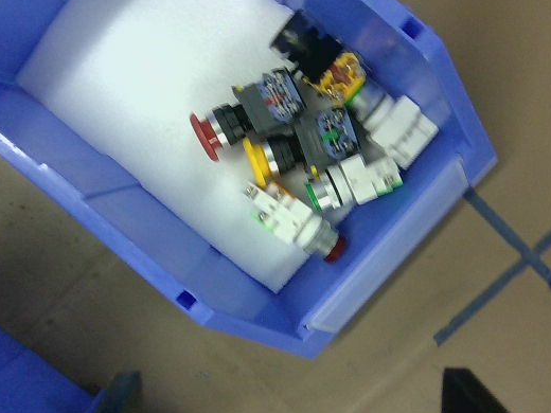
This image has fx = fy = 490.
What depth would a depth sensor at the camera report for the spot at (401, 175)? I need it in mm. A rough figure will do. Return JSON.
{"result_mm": 342}
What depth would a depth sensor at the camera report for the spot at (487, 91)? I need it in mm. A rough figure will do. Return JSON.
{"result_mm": 364}
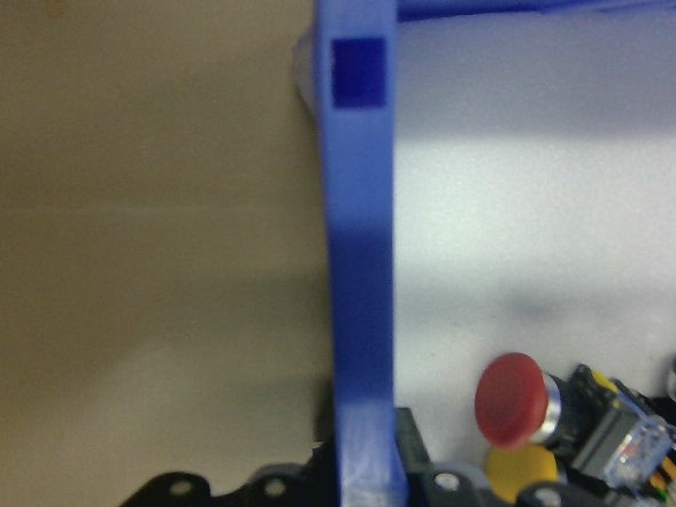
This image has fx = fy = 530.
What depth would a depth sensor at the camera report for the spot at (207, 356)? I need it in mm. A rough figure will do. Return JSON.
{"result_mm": 248}
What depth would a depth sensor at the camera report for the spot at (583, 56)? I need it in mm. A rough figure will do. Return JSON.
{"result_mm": 218}
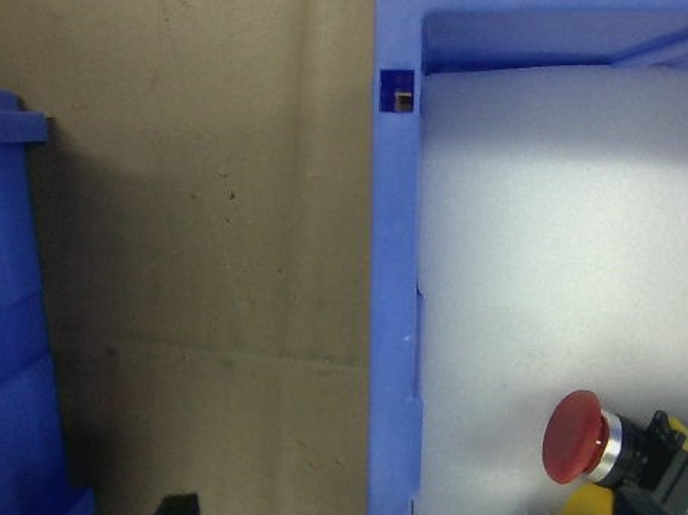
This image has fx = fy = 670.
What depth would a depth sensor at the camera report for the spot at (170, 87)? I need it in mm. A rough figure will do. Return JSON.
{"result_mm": 297}
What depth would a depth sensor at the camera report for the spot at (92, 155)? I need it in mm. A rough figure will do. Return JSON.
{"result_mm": 308}
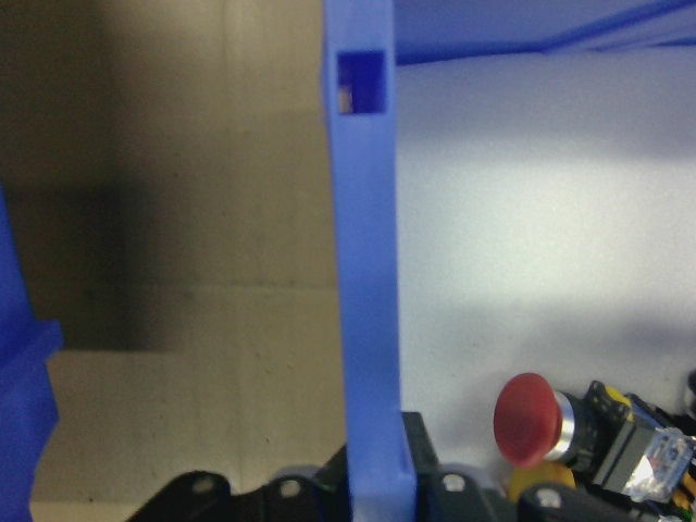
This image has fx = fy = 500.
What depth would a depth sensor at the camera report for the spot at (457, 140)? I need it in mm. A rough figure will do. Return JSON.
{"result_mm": 270}
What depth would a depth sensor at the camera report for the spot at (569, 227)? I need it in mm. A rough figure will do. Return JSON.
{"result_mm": 284}
